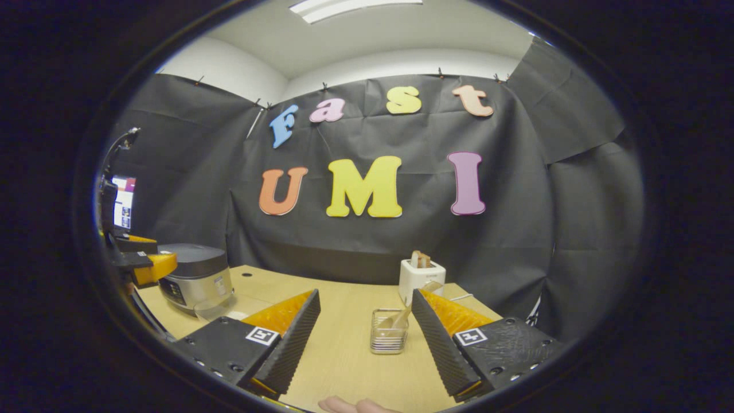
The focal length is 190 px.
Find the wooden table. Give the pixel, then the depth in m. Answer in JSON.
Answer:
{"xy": [344, 355], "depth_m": 0.295}

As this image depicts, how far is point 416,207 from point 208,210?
116.3 cm

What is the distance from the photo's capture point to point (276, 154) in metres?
0.993

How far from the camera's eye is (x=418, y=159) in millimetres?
754

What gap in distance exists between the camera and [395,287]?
0.747 m

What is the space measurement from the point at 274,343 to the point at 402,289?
0.636 metres

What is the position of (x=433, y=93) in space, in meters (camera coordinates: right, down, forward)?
(0.380, -0.806, 0.743)

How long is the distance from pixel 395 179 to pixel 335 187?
28.0 cm

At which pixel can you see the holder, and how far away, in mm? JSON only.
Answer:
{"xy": [389, 338], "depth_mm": 310}

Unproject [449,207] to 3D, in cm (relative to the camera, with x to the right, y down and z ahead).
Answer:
(34.5, -7.2, 70.3)

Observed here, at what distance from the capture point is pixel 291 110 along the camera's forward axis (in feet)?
3.326

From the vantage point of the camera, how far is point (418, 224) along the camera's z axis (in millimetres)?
740

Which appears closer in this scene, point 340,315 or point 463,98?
point 340,315

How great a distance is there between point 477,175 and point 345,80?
3.918ft

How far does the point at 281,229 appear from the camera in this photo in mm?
903

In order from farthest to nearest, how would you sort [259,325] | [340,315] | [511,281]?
[511,281]
[340,315]
[259,325]

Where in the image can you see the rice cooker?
[194,279]

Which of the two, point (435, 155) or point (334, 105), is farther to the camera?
point (334, 105)

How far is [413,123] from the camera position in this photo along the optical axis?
77.4cm

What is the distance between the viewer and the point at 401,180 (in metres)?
0.774
